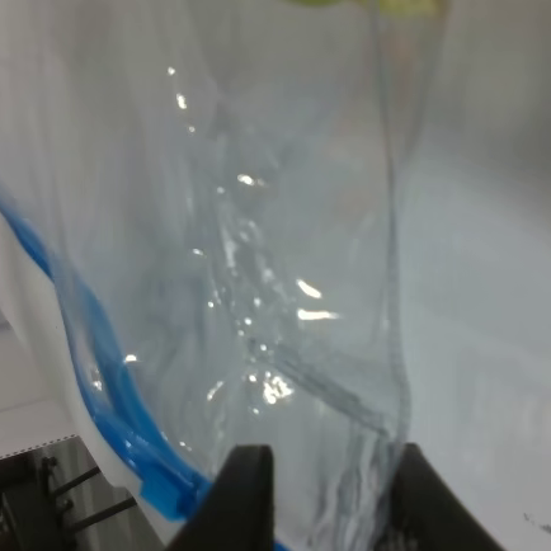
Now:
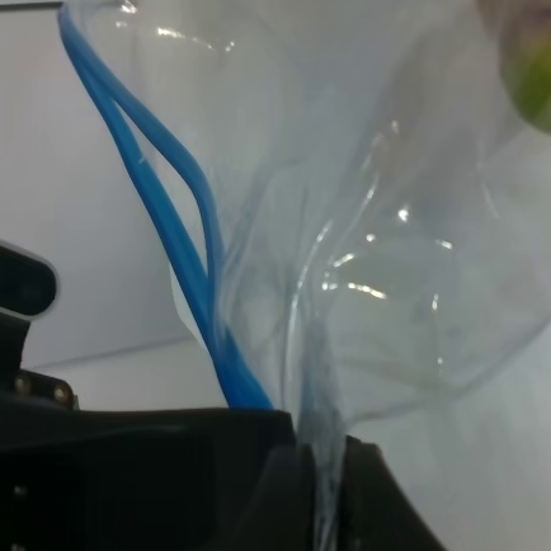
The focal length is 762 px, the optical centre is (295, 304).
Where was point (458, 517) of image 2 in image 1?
hidden
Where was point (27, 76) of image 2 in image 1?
out of view
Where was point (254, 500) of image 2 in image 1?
on the gripper
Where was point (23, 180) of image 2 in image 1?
out of view
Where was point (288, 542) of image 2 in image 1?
on the gripper
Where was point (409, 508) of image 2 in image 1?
on the gripper
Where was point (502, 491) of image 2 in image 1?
hidden
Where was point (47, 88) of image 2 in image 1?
out of view
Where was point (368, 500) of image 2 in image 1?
on the gripper
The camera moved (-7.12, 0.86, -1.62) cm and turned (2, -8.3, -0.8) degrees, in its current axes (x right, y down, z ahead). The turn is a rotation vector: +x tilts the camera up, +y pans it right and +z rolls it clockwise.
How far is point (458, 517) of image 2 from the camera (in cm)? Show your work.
In image 1: hidden, so can't triangulate
Depth ≈ 37.7 cm
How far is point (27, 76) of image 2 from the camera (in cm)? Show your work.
In image 1: out of view, so can't triangulate
Depth ≈ 73.7 cm
